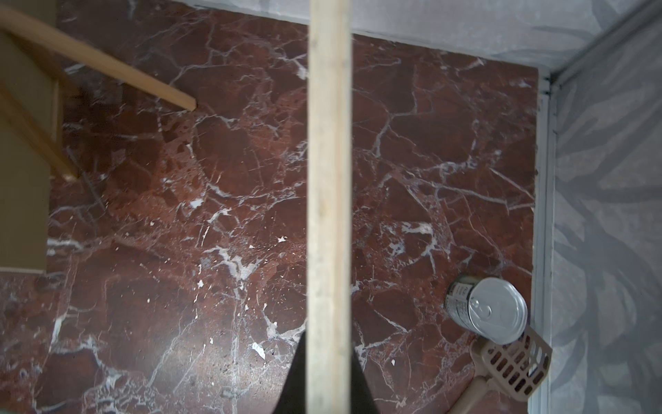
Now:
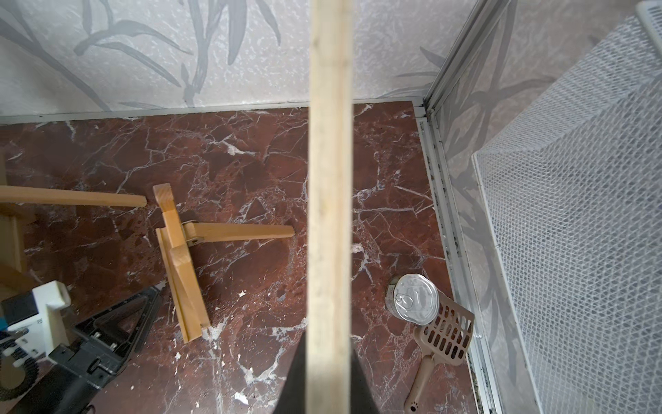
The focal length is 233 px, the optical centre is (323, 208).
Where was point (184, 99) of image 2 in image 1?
[259, 0]
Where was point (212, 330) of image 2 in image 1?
[242, 268]
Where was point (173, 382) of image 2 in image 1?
[191, 310]
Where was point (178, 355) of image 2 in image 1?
[201, 283]
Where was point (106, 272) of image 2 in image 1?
[142, 172]
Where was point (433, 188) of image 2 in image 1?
[536, 184]
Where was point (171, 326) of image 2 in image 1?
[199, 250]
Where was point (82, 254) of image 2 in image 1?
[121, 145]
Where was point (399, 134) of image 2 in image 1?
[511, 107]
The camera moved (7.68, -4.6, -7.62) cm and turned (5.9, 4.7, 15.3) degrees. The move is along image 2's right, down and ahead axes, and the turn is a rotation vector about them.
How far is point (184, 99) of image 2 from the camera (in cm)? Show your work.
Match in image 1: (259, 0)
Lens distortion: small, but non-square pixels can throw off triangulation
Depth ≈ 56.1 cm
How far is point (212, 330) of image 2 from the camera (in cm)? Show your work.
Match in image 1: (242, 268)
Lens distortion: small, but non-square pixels can throw off triangulation
Depth ≈ 42.7 cm
